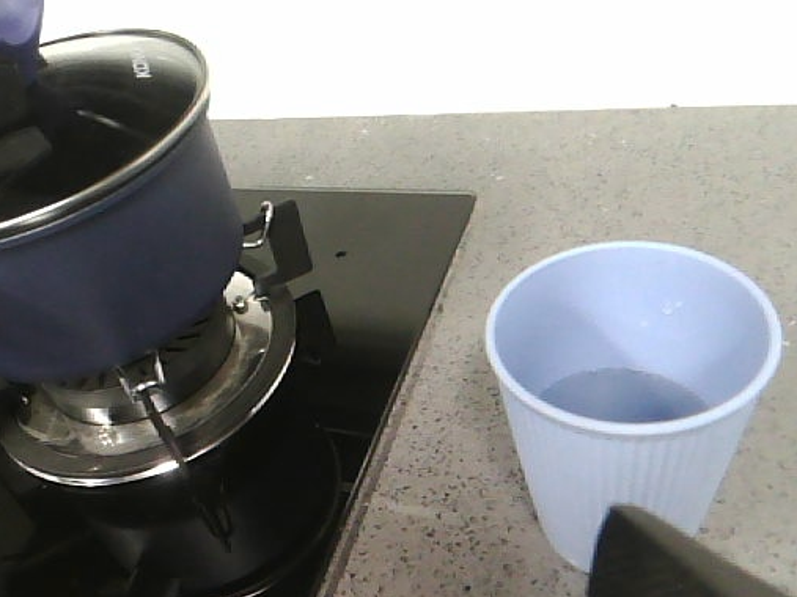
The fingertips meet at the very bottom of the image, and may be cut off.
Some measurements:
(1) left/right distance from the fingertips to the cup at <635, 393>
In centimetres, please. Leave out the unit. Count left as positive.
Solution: -12.6
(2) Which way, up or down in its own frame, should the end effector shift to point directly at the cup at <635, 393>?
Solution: down
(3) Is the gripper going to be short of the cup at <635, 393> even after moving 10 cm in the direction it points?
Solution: yes
